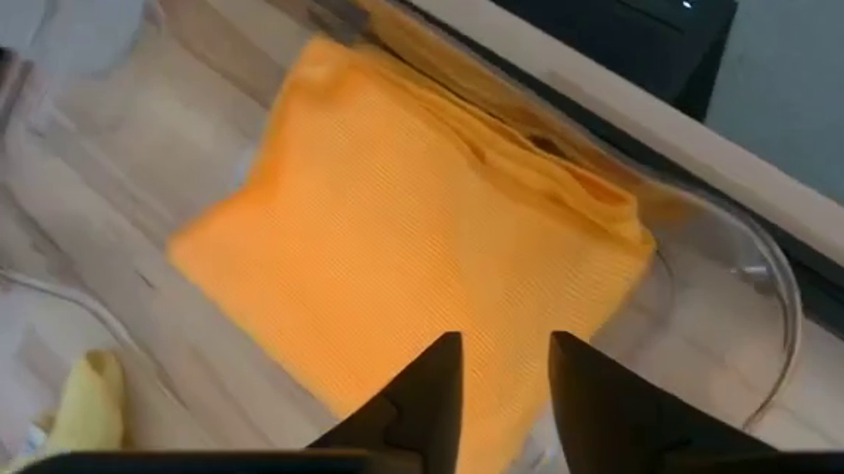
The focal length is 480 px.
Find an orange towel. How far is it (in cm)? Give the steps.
Position in the image: (407, 228)
Edges: (312, 392), (500, 123)
Span in the image = sqrt((500 - 312)^2 + (392 - 123)^2) = 328 px
Real span: about 15.0 cm
Depth = focal length * real span / span in the image = 480 * 15.0 / 328 = 22.0 cm
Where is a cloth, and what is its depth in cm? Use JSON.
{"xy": [83, 427], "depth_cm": 28.9}
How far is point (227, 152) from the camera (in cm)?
28.2
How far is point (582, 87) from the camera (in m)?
0.203
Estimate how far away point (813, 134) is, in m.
0.184
